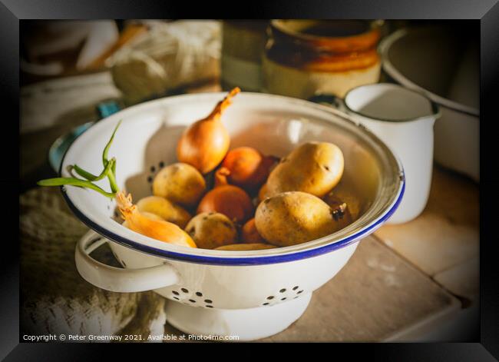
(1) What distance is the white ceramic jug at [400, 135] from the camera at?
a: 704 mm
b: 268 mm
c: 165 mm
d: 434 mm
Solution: a
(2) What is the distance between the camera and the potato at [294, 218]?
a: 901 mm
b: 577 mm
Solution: b
